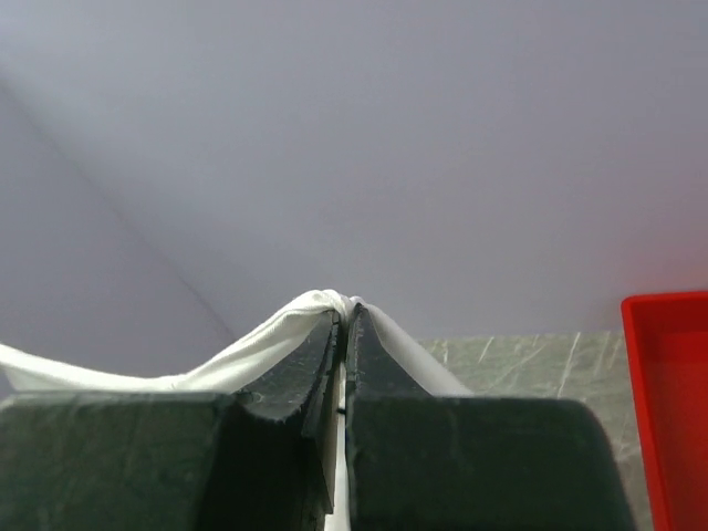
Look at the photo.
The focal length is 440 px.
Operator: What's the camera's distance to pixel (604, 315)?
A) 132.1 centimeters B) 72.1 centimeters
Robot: B
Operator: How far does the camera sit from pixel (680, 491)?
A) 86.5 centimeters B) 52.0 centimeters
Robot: B
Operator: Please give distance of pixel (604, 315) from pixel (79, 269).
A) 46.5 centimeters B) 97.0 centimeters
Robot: B
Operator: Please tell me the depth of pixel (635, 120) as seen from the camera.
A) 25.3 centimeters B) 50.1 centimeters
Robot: B
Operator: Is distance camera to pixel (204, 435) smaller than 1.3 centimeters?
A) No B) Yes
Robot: A
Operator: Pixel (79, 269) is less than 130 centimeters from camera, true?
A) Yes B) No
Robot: A
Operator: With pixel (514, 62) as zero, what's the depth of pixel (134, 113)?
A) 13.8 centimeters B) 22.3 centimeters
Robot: B
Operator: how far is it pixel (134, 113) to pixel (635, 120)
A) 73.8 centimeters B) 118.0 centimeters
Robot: A
